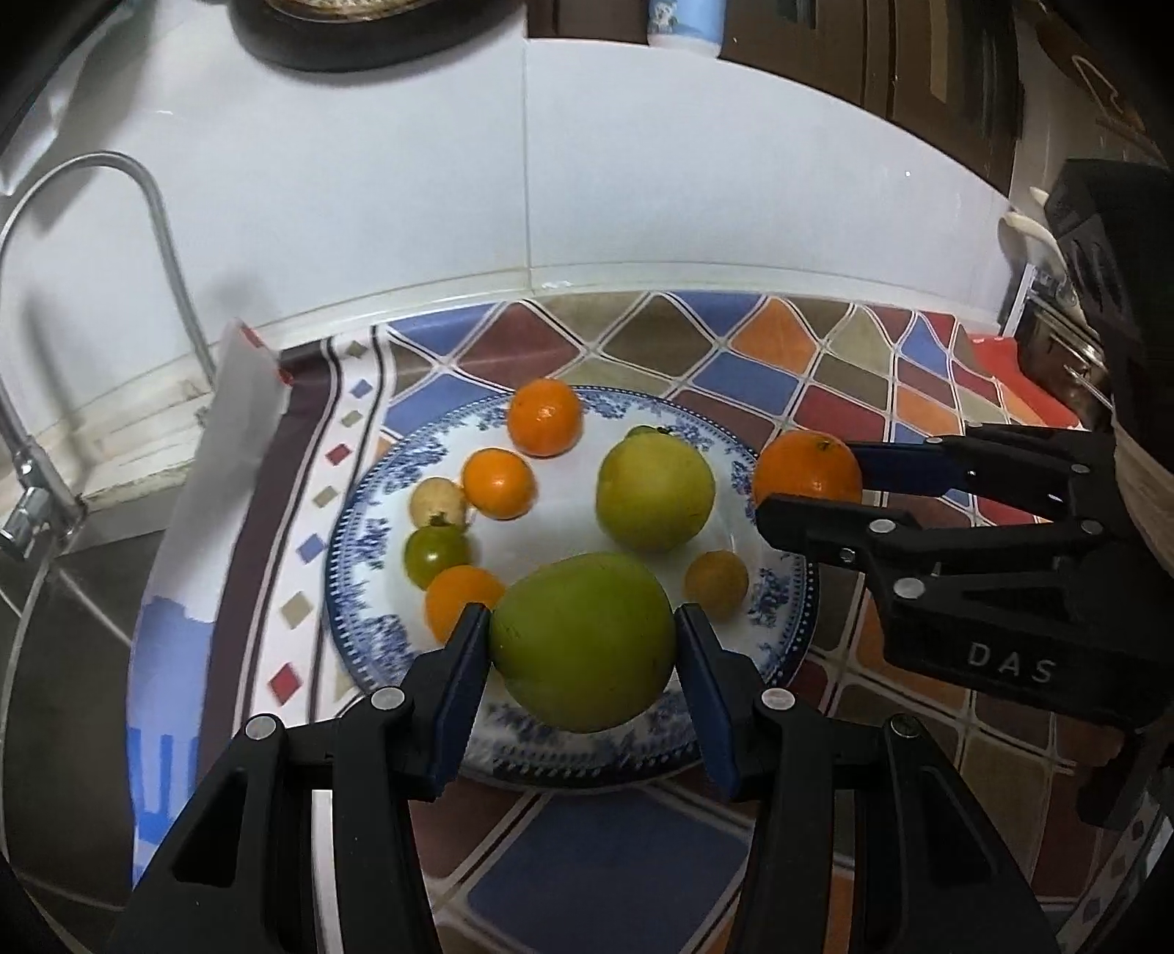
The real width of the green fruit is roughly 44 mm.
Comparing how far the green fruit and the plate are from the camera, the farther is the plate.
